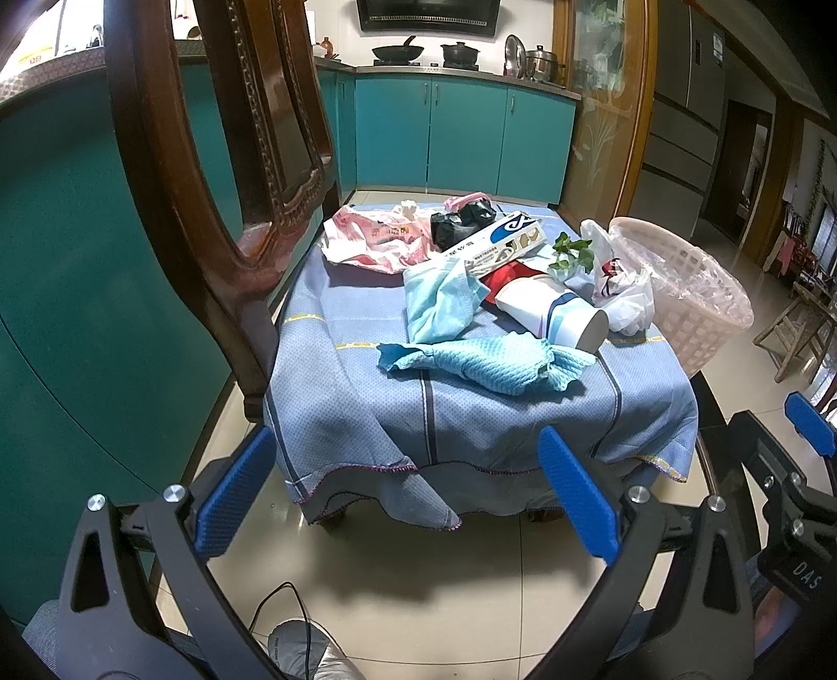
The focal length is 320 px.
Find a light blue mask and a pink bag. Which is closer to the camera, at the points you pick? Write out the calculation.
Light blue mask: at (439, 298), depth: about 28.3 cm
Pink bag: at (371, 238), depth: about 35.5 cm
Depths: 28.3 < 35.5
Closer to the camera: light blue mask
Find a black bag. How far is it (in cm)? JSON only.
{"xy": [460, 219], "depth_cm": 36.8}
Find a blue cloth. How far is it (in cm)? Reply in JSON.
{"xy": [366, 376], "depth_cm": 25.7}
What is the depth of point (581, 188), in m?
1.50
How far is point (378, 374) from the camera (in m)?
0.26
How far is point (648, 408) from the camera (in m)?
0.23
